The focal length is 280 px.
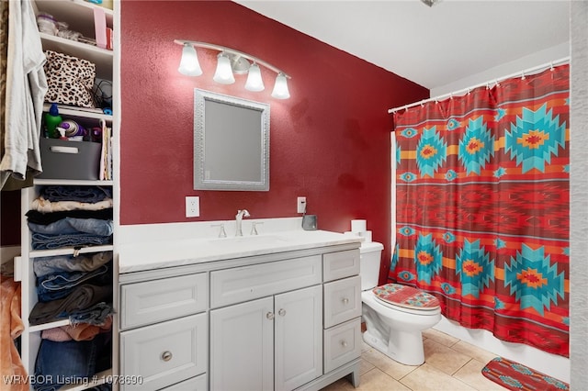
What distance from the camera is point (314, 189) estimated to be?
2.21 m

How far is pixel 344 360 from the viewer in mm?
1652

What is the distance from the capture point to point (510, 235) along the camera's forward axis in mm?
1949

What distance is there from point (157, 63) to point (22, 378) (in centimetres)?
151

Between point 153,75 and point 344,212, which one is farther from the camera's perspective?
point 344,212

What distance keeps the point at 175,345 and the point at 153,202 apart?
76 centimetres

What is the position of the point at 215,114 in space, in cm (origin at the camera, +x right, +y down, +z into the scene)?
(-49, -50, 176)

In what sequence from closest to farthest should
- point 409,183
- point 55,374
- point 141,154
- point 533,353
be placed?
point 55,374 → point 141,154 → point 533,353 → point 409,183

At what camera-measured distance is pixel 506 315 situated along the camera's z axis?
1.96m

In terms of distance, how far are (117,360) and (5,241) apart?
0.72 metres

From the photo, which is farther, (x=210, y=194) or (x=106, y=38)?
(x=210, y=194)

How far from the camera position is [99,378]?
1.13 meters

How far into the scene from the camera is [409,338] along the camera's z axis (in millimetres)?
1928

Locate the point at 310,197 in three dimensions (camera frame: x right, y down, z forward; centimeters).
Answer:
(12, 2, 218)

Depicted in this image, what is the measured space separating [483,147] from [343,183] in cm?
106

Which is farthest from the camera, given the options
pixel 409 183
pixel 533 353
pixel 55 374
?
pixel 409 183

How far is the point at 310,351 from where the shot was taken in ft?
4.95

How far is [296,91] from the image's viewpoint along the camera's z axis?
2125 mm

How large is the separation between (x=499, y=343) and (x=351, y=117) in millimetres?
2042

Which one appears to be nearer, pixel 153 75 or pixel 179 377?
pixel 179 377

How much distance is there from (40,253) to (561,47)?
351 cm

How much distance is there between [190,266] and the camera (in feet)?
3.84

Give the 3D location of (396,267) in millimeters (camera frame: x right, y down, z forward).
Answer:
(954, 672, 2645)
